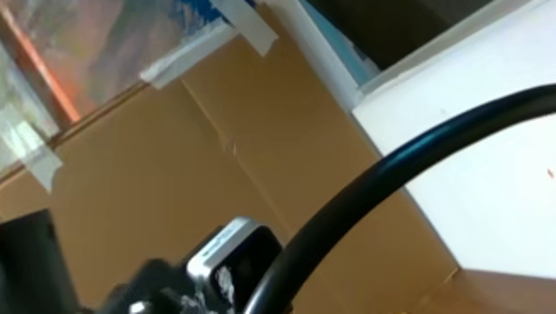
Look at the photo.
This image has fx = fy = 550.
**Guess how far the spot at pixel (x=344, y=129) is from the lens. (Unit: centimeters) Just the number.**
103

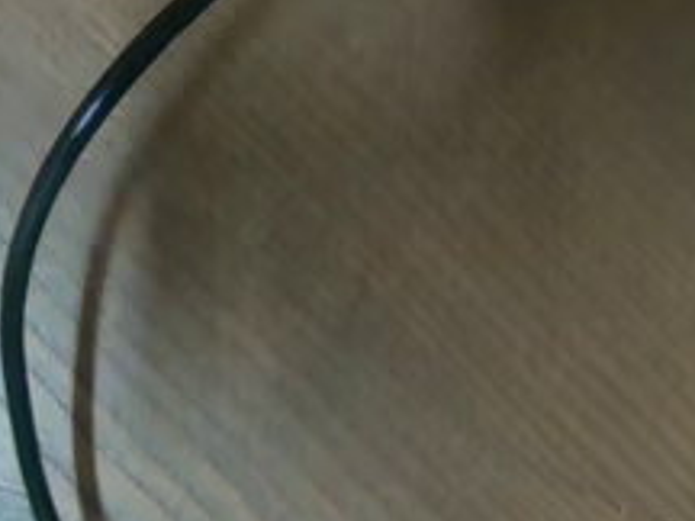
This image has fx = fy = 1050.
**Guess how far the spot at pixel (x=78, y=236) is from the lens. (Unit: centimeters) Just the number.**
22

